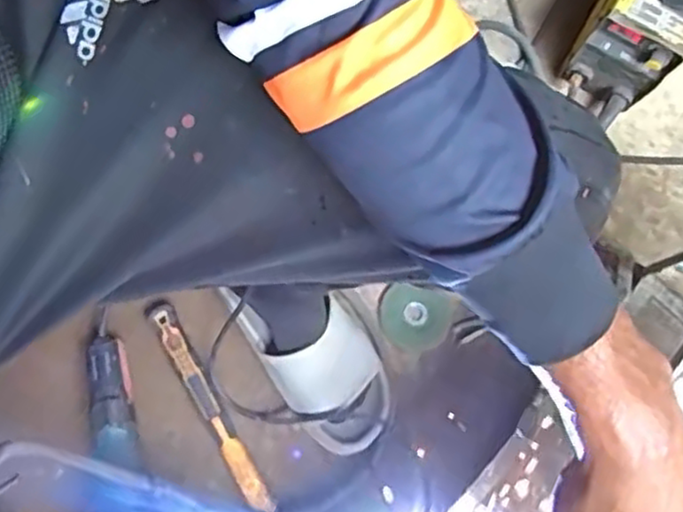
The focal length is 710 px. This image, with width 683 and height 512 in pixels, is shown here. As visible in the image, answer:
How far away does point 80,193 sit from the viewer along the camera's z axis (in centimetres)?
36.6

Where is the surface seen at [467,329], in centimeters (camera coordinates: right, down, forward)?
(14.9, 8.3, 88.9)

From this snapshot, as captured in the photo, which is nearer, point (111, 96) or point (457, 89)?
point (457, 89)

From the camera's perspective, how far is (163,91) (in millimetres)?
365

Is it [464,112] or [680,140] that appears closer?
[464,112]

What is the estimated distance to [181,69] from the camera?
0.365m

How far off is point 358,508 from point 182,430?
0.693 feet

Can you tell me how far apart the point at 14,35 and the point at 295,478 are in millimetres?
598

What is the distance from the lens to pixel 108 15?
363 mm

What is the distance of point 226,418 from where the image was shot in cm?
83.7

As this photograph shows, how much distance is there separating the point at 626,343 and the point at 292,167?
0.578 feet

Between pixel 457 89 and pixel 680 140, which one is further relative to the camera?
pixel 680 140

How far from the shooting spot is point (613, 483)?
31.8 centimetres

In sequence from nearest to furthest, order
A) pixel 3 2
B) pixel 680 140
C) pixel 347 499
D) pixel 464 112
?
pixel 464 112, pixel 3 2, pixel 347 499, pixel 680 140

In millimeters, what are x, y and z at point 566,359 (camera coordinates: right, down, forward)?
(93, 41, 311)

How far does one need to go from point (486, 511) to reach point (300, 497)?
0.208 meters

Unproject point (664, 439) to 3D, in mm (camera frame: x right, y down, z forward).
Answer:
(131, 73, 314)

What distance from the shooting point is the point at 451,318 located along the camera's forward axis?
895 millimetres

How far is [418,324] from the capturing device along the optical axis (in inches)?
35.12

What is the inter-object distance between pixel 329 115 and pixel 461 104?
0.189 feet

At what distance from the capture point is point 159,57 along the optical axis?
365 millimetres

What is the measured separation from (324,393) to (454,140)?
0.544 metres

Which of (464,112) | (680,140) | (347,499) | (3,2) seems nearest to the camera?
(464,112)
